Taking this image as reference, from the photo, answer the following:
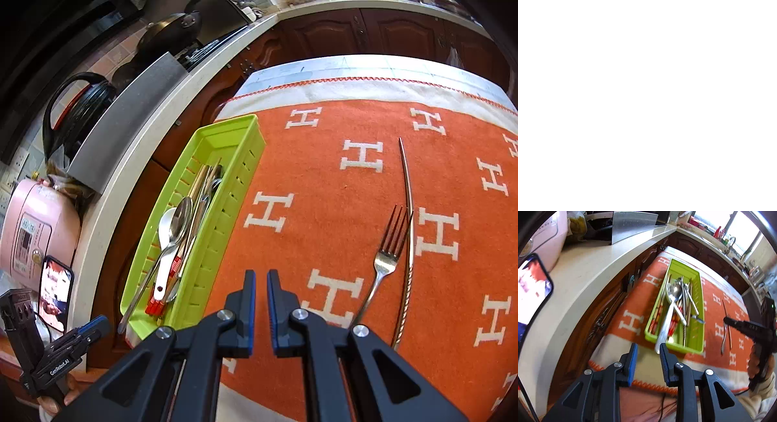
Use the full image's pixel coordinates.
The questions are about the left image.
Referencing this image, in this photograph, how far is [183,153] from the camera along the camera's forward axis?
269 millimetres

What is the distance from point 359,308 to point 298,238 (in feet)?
0.28

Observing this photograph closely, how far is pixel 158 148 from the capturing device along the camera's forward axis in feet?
1.08

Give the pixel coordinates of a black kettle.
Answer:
(78, 111)

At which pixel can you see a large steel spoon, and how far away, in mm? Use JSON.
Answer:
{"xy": [176, 221], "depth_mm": 239}

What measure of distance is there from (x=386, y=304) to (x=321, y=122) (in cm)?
22.3

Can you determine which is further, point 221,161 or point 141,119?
point 141,119

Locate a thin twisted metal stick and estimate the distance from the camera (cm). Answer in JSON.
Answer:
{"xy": [410, 210], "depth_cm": 13.9}

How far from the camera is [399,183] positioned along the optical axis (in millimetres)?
154

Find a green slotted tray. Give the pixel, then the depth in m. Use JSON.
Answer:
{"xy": [227, 195], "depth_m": 0.205}

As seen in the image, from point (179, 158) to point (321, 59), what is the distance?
1.223 ft

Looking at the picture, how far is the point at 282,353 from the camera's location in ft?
0.22

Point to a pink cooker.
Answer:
(35,227)

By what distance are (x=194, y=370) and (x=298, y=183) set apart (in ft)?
0.64

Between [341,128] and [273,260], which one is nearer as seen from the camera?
[273,260]

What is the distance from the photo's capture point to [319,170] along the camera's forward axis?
0.664 feet

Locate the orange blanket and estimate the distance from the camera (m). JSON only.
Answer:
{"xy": [324, 169], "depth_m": 0.200}

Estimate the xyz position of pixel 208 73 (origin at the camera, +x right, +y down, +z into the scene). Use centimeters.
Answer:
(-11.9, -34.7, 35.0)

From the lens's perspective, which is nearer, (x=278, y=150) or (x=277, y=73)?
(x=278, y=150)

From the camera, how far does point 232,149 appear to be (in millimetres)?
284

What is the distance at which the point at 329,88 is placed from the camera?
251mm

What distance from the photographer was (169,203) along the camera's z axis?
0.26 m

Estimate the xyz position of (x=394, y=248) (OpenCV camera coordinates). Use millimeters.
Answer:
(112, 20, 137)
